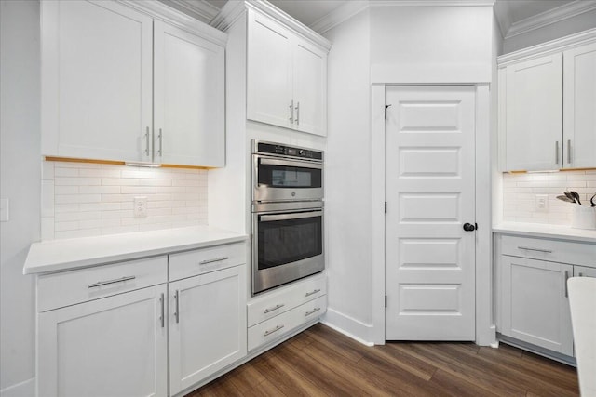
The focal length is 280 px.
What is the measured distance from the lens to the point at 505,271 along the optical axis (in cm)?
222

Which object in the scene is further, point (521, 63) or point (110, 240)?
point (521, 63)

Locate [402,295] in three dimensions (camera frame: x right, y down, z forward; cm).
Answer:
(87, 80, 228)

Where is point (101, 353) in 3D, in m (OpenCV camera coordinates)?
(-0.97, 0.77, 1.36)

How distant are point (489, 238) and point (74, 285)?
274cm

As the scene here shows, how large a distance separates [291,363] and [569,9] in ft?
12.3

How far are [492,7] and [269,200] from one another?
233 cm

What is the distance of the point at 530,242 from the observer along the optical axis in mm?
2115

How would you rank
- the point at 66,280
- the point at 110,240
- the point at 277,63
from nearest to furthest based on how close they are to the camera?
the point at 66,280
the point at 110,240
the point at 277,63

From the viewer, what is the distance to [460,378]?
184 centimetres

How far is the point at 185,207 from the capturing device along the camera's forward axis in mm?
2301

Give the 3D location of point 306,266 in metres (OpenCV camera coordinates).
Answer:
(0.08, 0.59, 2.38)

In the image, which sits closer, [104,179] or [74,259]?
[74,259]

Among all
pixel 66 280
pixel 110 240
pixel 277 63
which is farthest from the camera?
pixel 277 63

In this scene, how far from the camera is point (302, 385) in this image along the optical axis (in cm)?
180

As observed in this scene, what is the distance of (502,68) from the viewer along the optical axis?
2.42m

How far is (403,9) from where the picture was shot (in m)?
2.23

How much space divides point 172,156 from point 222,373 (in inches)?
60.0

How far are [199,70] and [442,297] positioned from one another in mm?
2605

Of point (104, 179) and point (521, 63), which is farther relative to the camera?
point (521, 63)

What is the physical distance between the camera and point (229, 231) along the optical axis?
2092 mm

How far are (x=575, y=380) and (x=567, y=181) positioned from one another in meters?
1.55

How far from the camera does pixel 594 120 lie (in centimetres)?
207
